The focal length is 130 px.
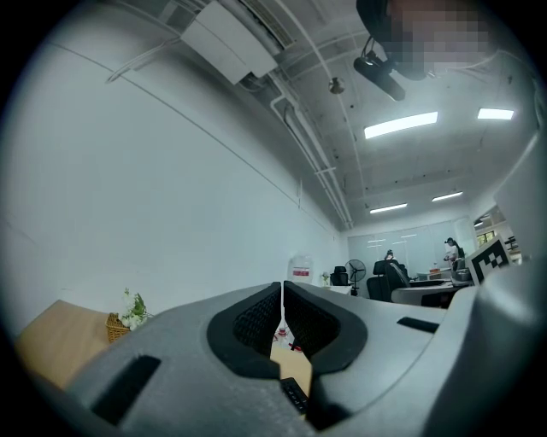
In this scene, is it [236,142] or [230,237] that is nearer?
[230,237]

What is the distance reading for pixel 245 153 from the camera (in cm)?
128.8

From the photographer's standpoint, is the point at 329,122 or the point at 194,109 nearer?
the point at 194,109

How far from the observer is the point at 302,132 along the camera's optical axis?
1.544m

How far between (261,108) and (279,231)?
6.314 feet

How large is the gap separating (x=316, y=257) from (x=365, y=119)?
9.201 ft

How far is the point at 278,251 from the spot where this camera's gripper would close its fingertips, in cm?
136.1

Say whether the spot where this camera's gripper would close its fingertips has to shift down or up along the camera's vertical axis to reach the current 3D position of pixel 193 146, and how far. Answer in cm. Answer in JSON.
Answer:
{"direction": "up", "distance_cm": 60.8}

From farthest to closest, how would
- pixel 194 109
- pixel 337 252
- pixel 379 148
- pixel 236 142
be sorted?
pixel 337 252 > pixel 379 148 > pixel 236 142 > pixel 194 109

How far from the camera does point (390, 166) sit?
275.3 cm

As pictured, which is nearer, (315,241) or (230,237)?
(230,237)

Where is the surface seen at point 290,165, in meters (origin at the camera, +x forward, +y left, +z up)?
(2.114, -0.242, 0.918)

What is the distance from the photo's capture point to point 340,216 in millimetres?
3658

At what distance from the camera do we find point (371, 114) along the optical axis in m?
1.652

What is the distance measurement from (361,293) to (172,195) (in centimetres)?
536.2

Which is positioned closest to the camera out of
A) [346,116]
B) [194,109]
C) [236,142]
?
[194,109]

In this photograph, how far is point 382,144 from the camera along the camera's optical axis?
2209 mm

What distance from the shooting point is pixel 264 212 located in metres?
1.365

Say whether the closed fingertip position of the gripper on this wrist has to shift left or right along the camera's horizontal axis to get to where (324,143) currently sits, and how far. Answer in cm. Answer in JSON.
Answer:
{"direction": "right", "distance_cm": 82.4}

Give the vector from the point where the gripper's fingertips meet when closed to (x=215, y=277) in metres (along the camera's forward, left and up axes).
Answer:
(0.698, 0.429, -0.364)

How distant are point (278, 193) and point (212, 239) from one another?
104.8 cm

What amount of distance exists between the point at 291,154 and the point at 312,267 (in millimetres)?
1935

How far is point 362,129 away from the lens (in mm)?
1993

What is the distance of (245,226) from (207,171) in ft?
1.844

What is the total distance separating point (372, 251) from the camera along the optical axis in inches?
154.47

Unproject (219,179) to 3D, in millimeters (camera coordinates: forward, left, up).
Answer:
(979, 464, 317)

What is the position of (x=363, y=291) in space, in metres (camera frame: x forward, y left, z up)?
(3.577, -3.002, -2.519)
